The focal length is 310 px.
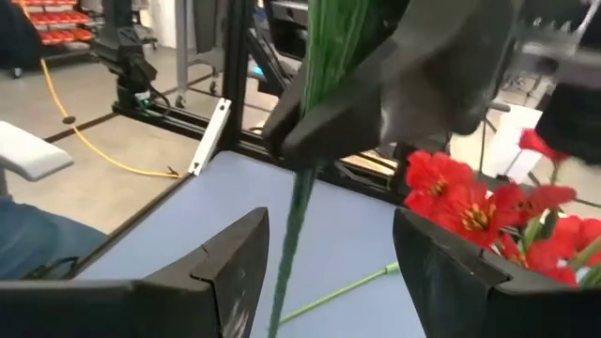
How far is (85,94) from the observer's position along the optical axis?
2.357m

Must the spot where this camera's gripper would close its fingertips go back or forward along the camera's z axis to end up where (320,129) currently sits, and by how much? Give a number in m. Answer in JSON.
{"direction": "back", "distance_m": 0.030}

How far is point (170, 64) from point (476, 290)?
12.313 feet

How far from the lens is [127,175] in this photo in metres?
1.688

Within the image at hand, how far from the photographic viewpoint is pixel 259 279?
91 mm

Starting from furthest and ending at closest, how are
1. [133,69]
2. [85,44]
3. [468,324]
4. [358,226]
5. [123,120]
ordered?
1. [85,44]
2. [123,120]
3. [133,69]
4. [358,226]
5. [468,324]

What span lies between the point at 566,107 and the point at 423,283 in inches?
3.29

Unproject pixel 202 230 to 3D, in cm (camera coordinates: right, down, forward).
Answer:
(-14.3, 8.5, 42.3)

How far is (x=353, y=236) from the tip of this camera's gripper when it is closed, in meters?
0.380

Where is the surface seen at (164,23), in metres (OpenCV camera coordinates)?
(-1.657, -1.747, 3.561)

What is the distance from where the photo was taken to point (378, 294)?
393mm

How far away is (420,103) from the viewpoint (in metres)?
0.085

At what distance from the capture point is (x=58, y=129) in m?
1.889

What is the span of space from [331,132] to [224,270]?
42 mm

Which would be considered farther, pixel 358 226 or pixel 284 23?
pixel 358 226

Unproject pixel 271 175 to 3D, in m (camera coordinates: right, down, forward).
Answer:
(-0.061, 0.009, 0.567)

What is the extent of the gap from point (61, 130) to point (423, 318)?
7.893 feet

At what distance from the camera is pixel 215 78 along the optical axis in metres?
3.057

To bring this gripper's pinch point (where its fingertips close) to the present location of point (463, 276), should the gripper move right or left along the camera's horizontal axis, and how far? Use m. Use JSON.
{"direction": "right", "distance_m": 0.024}

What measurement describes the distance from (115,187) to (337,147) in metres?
1.814

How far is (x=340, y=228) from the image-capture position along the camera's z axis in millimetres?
482

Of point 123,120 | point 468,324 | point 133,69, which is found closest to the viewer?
point 468,324

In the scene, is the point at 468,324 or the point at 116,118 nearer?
the point at 468,324

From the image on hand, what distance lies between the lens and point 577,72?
0.089 m

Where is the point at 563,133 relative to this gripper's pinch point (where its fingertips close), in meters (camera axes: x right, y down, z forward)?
(0.085, -0.032, 0.001)

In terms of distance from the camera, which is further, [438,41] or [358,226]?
[358,226]

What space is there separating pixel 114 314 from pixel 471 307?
2.58 inches
